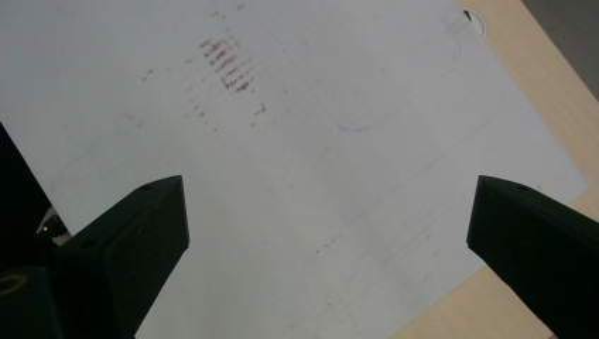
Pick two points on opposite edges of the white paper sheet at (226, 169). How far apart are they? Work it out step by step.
Real size ≈ 60.6 cm
Endpoints: (33, 169), (575, 169)
Size in pixels = 575 - 33 = 542 px
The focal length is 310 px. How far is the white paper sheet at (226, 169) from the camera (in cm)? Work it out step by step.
Depth = focal length * real size / size in pixels = 310 * 60.6 / 542 = 34.7 cm
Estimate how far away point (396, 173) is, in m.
0.34
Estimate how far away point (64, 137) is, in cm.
33.3
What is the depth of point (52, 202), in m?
0.33
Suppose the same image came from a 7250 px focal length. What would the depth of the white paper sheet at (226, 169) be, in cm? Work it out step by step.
Depth = focal length * real size / size in pixels = 7250 * 60.6 / 542 = 810.6 cm
